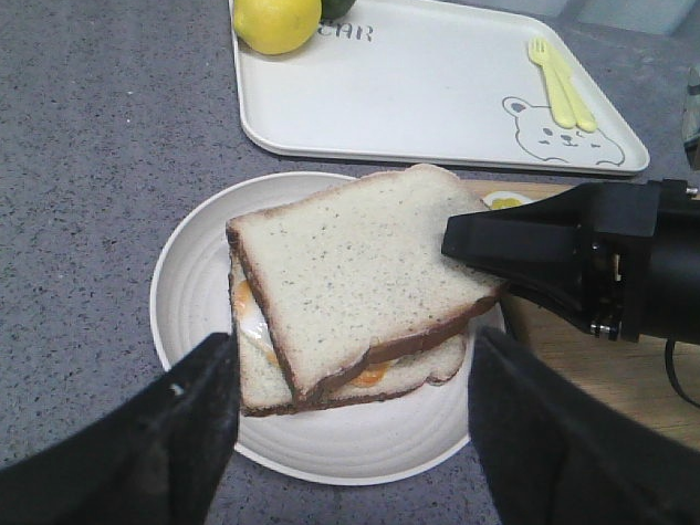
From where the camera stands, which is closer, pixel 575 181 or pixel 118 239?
pixel 118 239

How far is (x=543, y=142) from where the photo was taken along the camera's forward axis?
1.616 ft

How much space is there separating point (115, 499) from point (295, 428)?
0.21 meters

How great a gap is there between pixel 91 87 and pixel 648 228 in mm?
377

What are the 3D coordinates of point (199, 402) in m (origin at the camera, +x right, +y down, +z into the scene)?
(-0.025, 0.023, 0.091)

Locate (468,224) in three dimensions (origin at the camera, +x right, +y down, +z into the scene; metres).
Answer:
(0.058, -0.019, 0.266)

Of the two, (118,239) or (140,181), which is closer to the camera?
(118,239)

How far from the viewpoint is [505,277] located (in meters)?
0.26

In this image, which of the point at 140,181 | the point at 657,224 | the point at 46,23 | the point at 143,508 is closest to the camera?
the point at 143,508

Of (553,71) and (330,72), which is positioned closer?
(330,72)

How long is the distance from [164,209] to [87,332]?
94 mm

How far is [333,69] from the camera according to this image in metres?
0.48

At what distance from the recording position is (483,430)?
10.5 cm

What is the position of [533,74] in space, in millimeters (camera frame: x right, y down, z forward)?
(195, -199, 569)

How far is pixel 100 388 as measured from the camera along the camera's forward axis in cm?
26.8

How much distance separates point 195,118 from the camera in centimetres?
40.4

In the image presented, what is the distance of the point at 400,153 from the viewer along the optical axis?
0.42 m

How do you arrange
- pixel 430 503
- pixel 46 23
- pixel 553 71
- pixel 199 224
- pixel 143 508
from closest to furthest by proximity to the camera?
pixel 143 508
pixel 430 503
pixel 199 224
pixel 46 23
pixel 553 71

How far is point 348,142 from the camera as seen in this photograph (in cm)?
42.7

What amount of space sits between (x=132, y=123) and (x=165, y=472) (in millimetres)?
354

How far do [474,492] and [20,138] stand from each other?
347 millimetres

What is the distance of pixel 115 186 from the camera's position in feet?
1.14

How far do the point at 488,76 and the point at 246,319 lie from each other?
0.39m
